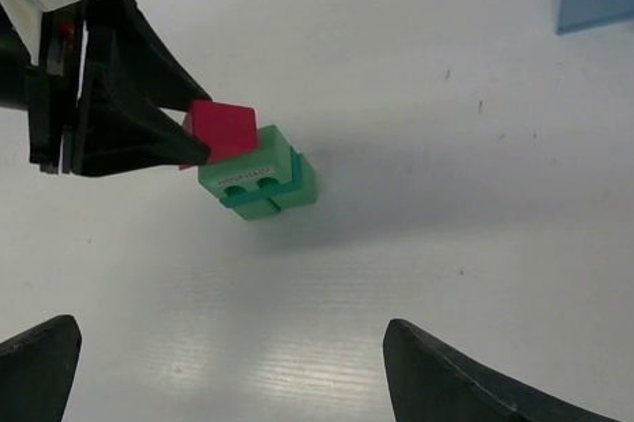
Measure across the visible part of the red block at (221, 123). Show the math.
True size ≈ 3.5 cm
Edge pixels: (215, 102), (231, 156)
Apparent size = sqrt((231 - 215)^2 + (156 - 102)^2) = 56 px
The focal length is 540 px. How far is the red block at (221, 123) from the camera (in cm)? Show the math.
Distance from the camera = focal length * true size / apparent size = 540 * 3.5 / 56 = 33.8 cm
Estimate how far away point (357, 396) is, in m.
0.355
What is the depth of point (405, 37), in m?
0.414
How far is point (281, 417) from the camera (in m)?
0.373
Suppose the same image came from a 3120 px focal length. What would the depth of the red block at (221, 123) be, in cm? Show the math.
Distance from the camera = focal length * true size / apparent size = 3120 * 3.5 / 56 = 195.0 cm
